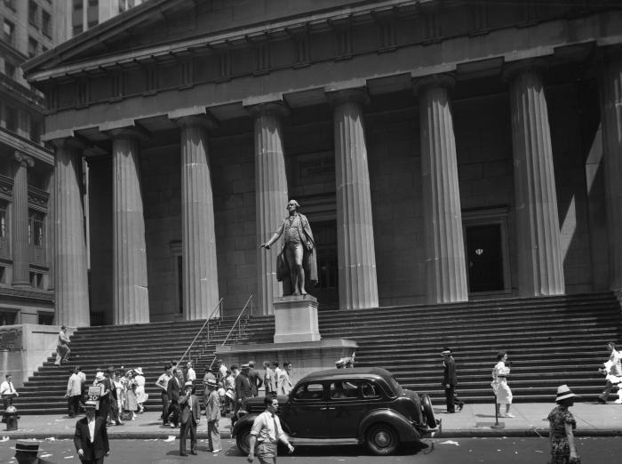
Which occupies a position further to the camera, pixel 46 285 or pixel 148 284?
pixel 46 285

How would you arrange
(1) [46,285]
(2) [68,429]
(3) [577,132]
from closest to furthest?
(2) [68,429] → (3) [577,132] → (1) [46,285]

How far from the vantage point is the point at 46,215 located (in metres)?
70.1

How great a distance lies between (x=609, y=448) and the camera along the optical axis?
42.8ft

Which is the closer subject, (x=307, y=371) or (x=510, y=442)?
(x=510, y=442)

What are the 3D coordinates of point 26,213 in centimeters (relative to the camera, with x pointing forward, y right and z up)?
(6350, -2511, 161)

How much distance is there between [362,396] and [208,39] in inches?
836

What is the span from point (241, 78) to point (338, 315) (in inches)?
445

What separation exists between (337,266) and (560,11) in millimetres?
15114

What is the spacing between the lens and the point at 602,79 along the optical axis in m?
27.4

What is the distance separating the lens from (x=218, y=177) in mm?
36812

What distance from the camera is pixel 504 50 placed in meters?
27.7

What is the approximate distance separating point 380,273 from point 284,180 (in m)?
6.59

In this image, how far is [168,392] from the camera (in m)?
18.5

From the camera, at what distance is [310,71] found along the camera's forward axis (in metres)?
30.1

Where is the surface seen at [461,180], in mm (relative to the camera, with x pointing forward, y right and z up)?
(32750, 6849, 2323)

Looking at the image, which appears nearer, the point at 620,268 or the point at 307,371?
the point at 307,371

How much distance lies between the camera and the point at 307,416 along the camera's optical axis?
14.0 meters

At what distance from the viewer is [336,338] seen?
24469 millimetres

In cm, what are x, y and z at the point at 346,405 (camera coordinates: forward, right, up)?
(1380, 67, -333)

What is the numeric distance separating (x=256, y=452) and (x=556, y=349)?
44.5 ft

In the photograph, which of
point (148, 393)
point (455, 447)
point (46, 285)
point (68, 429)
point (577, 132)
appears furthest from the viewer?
point (46, 285)

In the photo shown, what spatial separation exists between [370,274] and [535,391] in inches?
398
